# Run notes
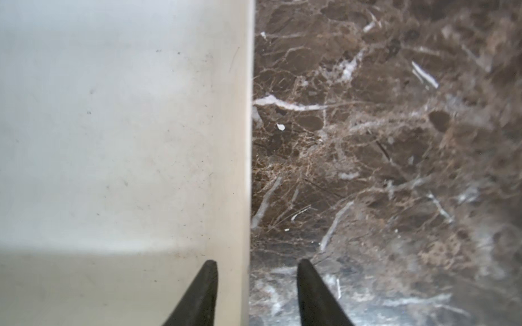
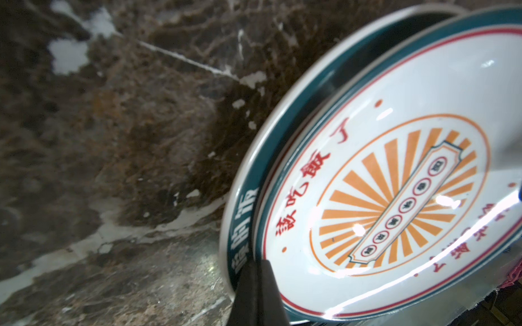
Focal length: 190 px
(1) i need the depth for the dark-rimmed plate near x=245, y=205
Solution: 7.6 cm
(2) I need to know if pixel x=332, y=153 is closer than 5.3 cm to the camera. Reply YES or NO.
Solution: NO
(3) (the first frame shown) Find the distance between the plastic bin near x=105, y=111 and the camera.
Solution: 14.8 cm
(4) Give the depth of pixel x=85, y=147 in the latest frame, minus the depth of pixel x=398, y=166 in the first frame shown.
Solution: -8.3 cm
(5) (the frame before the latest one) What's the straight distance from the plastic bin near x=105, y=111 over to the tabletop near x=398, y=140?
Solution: 22.9 cm
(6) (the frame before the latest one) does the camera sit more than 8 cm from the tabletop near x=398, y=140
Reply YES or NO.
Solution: YES
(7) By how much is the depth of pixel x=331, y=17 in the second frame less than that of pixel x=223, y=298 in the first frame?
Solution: 5.9 cm
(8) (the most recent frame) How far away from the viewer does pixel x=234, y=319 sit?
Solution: 6.1 cm
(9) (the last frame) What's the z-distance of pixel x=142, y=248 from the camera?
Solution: 8.5 cm
